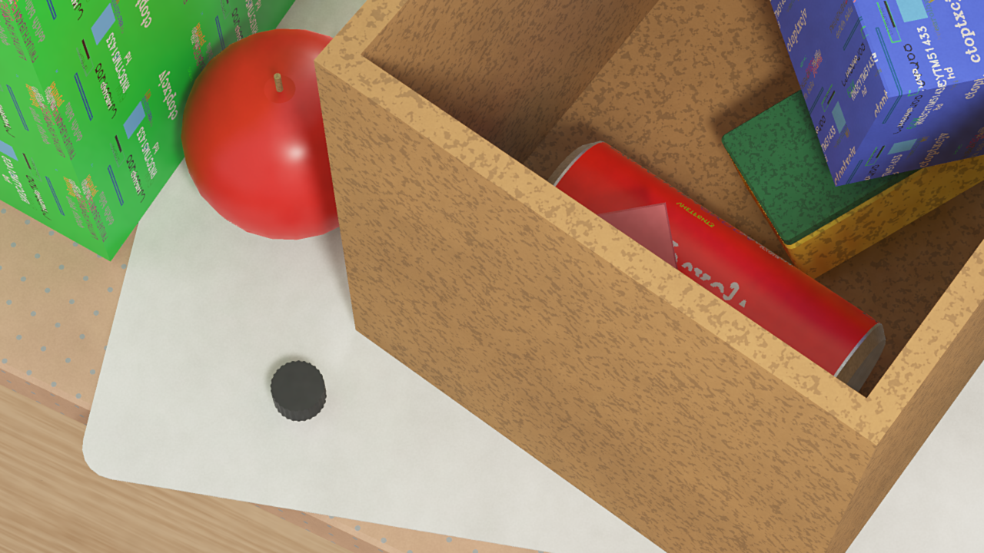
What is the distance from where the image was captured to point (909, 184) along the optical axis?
85.0 centimetres

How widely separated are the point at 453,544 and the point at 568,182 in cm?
14.1

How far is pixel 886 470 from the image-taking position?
29.82 inches

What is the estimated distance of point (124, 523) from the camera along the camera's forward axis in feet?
6.040

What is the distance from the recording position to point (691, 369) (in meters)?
0.683

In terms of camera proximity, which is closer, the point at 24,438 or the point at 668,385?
the point at 668,385

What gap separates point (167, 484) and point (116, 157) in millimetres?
124

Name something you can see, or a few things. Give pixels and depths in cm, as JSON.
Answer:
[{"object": "cap", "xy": [298, 391], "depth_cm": 86.4}]

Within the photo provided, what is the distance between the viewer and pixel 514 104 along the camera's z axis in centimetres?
85.1

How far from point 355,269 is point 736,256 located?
5.46 inches

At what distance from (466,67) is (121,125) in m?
0.142

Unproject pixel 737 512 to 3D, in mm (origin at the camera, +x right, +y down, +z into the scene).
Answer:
(81, 78, 761)

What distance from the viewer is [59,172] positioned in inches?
32.73

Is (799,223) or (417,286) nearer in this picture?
(417,286)

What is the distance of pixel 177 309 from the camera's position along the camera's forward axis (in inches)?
35.01

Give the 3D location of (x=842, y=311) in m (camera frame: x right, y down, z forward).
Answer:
(0.127, 0.013, 0.829)

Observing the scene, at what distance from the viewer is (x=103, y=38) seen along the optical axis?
2.579ft
